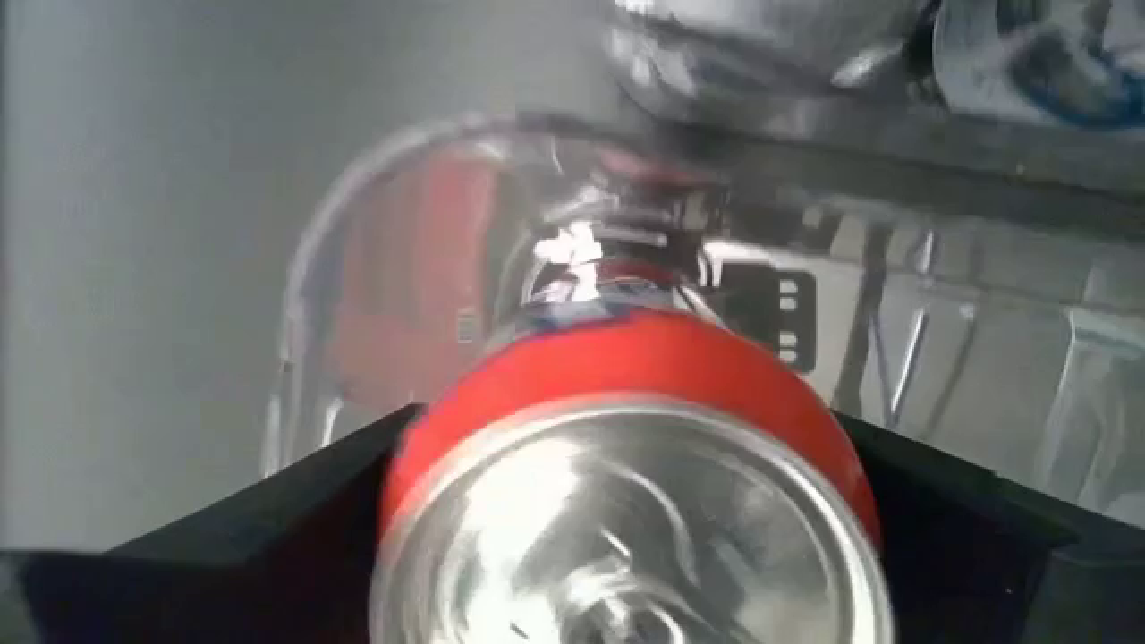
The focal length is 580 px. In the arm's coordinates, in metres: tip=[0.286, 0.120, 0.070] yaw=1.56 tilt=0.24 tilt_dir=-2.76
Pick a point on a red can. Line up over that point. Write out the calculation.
Red can: pixel (625, 483)
Going straight down, the gripper lands at: (631, 427)
Gap right in the picture ≈ 0.000 m
Gap up in the picture ≈ 0.008 m, ignoring height (the point only appears below the landing spot because of the viewpoint)
Picture right, in the arm's axes = (cos(yaw), sin(yaw)) = (cos(1.56), sin(1.56)) = (0.011, 1.000)
Picture up, in the arm's axes = (-sin(yaw), cos(yaw)) = (-1.000, 0.011)
Move = gap right * picture right + gap up * picture up = 0.000 * (0.011, 1.000) + 0.008 * (-1.000, 0.011) = (-0.008, 0.000) m
Goal = tip + move = (0.286, 0.120) + (-0.008, 0.000) = (0.278, 0.120) m
Distance to move = sqrt((-0.008)^2 + 0.000^2) = 0.008 m
Already lined up (within 0.02 m)? 0.008 < 0.02, so yes
